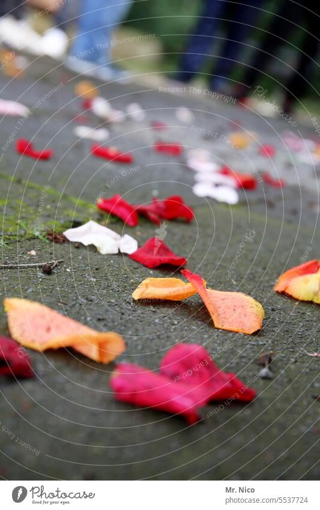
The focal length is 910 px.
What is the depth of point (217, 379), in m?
0.354
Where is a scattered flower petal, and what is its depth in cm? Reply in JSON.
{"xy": [59, 331], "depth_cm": 36.1}
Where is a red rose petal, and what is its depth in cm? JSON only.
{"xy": [203, 373], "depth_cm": 35.2}
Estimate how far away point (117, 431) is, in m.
0.326
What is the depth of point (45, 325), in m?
0.363
